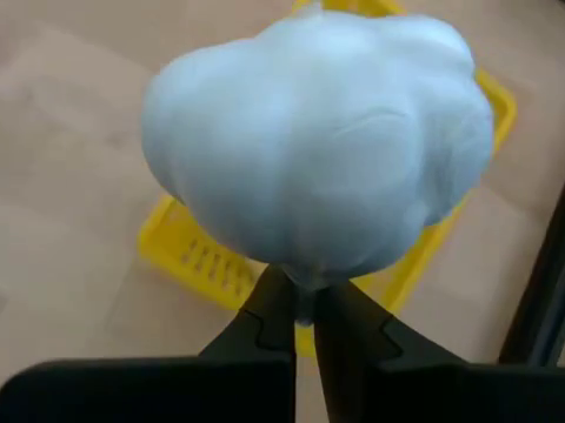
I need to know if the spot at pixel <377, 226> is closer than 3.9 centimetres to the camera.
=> no
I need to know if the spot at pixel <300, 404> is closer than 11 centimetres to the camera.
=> no
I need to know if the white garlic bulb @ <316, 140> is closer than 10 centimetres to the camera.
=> yes
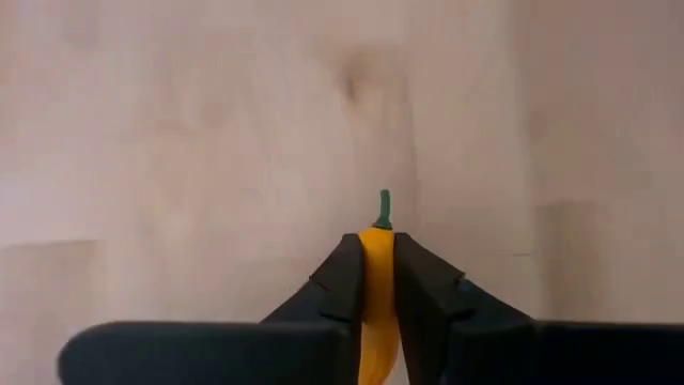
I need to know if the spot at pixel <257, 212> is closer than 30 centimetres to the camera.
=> yes
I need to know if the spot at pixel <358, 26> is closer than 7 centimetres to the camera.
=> no
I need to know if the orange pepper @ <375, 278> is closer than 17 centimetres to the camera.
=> yes
